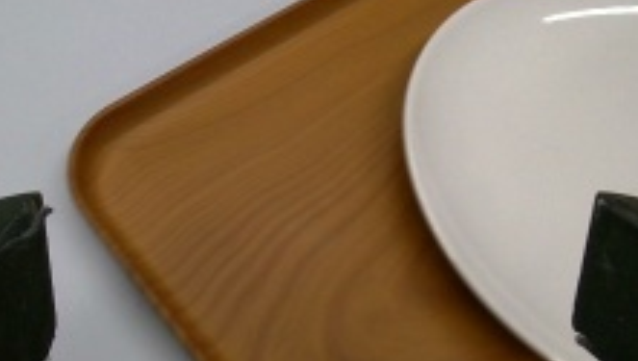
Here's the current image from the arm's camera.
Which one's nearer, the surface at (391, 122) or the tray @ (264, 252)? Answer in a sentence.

In the depth comparison of the surface at (391, 122) and the tray @ (264, 252), the closer one is the tray @ (264, 252).

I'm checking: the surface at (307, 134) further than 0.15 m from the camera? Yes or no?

yes

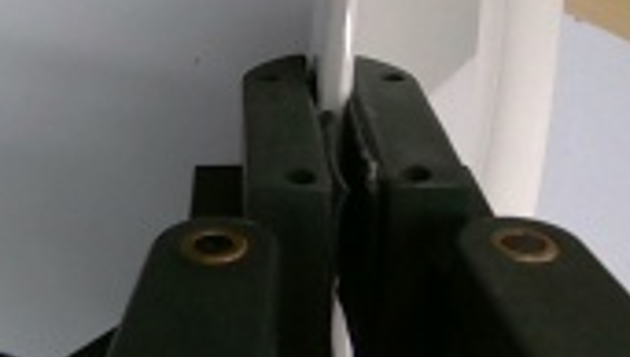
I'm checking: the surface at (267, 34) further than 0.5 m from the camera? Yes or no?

no

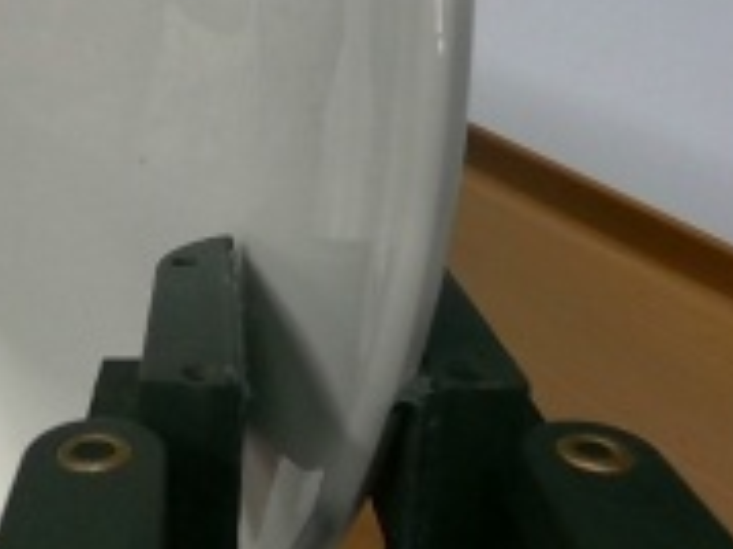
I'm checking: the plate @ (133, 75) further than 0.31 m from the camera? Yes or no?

no

